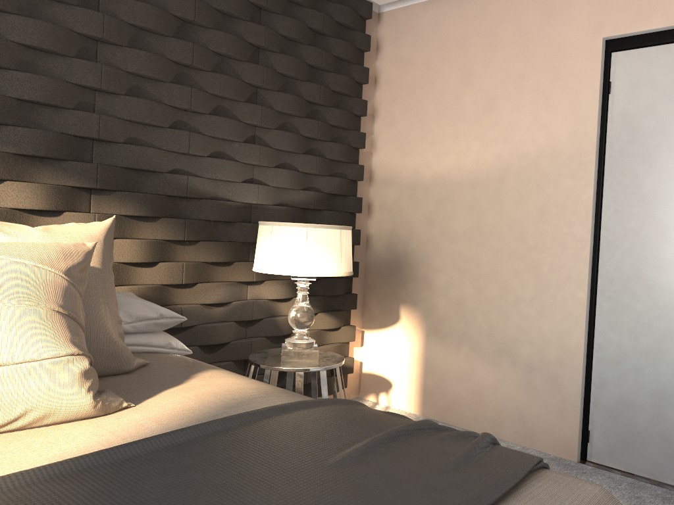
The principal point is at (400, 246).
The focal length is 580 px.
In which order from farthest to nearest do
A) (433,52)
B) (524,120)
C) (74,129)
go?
(433,52) → (524,120) → (74,129)

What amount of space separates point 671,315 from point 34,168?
8.96 ft

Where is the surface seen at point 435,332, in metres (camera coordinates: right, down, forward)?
(0.20, 0.51, 3.42)

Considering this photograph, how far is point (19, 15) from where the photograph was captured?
2.09 m

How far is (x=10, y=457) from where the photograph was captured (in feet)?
3.58

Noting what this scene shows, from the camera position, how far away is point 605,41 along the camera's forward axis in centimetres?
286

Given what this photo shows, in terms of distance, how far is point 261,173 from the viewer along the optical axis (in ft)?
9.86

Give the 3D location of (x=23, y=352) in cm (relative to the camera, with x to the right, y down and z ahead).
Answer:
(-78, 22, 120)

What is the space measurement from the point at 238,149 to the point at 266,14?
73cm

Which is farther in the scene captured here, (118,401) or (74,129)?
(74,129)

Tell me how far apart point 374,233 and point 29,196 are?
78.6 inches

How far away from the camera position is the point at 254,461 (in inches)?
42.9

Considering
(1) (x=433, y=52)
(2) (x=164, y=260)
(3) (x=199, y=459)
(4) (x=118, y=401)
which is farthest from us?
(1) (x=433, y=52)

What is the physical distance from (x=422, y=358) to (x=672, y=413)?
4.54ft

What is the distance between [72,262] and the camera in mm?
1476

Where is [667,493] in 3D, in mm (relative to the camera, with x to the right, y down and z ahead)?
(1176, 1091, 2559)

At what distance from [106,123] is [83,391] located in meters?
1.43

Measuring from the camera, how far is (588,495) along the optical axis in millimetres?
1192

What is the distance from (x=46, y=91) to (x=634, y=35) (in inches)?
100

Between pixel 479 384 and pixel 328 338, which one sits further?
pixel 328 338

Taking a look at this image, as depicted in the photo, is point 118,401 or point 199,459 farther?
point 118,401

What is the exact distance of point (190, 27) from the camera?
2647 mm

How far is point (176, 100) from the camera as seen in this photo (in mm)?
2576
